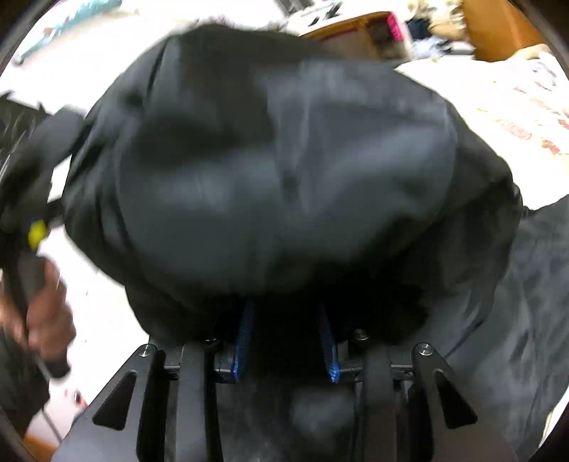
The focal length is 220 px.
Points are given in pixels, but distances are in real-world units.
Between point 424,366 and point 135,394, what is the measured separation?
0.308 feet

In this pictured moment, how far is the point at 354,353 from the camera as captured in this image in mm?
71

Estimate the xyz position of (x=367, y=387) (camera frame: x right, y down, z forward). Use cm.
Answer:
(2.5, 4.4, 5.0)

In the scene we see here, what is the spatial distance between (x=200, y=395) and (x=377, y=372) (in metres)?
0.054

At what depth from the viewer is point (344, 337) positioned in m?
0.077

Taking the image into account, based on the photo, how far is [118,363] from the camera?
0.298 metres

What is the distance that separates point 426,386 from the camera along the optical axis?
4.5cm

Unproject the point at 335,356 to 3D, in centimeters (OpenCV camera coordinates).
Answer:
(1.9, 4.3, 7.0)

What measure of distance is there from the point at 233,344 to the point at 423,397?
0.072 meters

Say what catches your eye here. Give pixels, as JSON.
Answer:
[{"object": "jacket", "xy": [284, 160]}]

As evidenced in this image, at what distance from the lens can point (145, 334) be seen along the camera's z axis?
12.46 inches

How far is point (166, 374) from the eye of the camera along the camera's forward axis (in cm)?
6.4

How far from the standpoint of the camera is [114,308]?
41.1 cm

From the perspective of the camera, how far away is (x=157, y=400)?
0.161 feet
